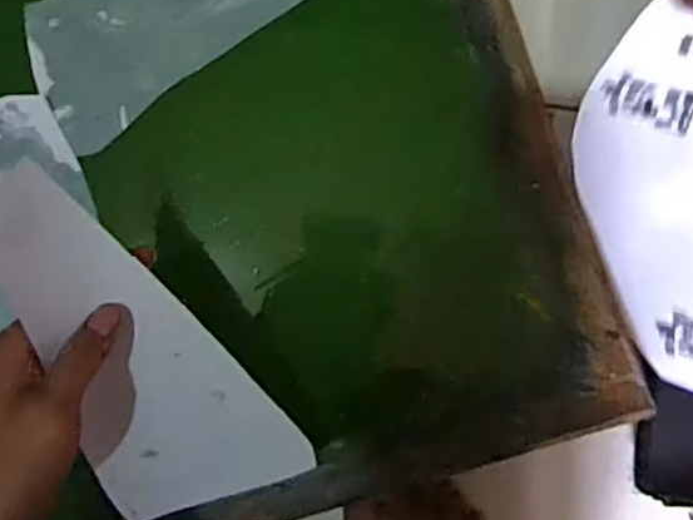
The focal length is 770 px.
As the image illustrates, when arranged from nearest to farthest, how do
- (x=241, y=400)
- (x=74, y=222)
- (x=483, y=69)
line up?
(x=74, y=222) → (x=241, y=400) → (x=483, y=69)

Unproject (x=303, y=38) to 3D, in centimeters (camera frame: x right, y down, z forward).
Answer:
(-3.0, -15.3, 51.2)

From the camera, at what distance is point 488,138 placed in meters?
0.514

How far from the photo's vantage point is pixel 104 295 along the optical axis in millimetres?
399

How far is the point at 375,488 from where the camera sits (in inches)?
21.20

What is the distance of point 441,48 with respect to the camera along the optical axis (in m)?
0.509

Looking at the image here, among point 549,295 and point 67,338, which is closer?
point 67,338

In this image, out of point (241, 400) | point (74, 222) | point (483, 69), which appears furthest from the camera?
point (483, 69)

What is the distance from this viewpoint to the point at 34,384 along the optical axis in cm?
37.2

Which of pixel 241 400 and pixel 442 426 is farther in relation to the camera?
pixel 442 426

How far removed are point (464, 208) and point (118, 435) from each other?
10.33 inches

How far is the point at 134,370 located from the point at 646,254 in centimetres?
34.0

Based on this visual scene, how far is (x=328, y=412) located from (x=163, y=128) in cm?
22.3

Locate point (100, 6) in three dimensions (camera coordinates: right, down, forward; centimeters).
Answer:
(-17.0, -17.5, 50.0)

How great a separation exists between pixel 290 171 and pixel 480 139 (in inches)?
5.12

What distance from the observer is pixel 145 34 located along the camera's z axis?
1.646 feet

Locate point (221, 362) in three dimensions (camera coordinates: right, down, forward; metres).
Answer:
(-0.073, 0.058, 0.443)

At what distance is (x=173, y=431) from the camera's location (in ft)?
1.498

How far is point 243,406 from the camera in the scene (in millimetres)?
457

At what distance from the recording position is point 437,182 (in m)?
0.525

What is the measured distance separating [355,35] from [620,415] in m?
0.299

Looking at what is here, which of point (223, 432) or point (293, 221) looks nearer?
point (223, 432)

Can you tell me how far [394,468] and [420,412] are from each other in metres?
0.041
